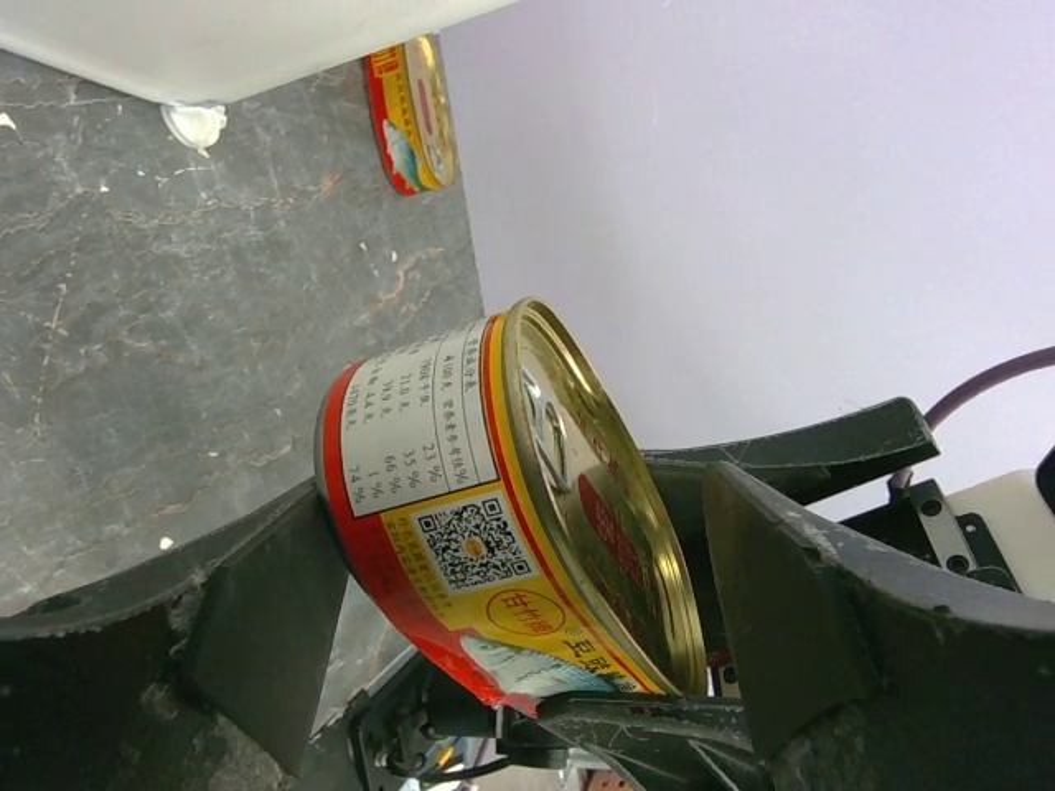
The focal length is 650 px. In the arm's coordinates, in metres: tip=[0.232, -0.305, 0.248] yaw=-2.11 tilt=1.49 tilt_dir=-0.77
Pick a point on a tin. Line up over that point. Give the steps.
Tin: pixel (503, 526)
Spot straight below the gripper: (527, 477)
Offset right in the picture ≈ -0.035 m
Offset up in the picture ≈ -0.021 m
Picture right, in the arm's axes = (cos(yaw), sin(yaw)) = (cos(-2.11), sin(-2.11)) = (-0.513, -0.858)
Picture up, in the arm's axes = (-sin(yaw), cos(yaw)) = (0.858, -0.513)
Move = offset right * picture right + offset up * picture up = -0.035 * (-0.513, -0.858) + (-0.021) * (0.858, -0.513) = (0.000, 0.041) m
Goal = tip + move = (0.232, -0.305) + (0.000, 0.041) = (0.232, -0.264) m
Distance to move = sqrt(0.000^2 + 0.041^2) = 0.041 m
Lined up before the move (within 0.02 m)? 0.041 >= 0.02, so no
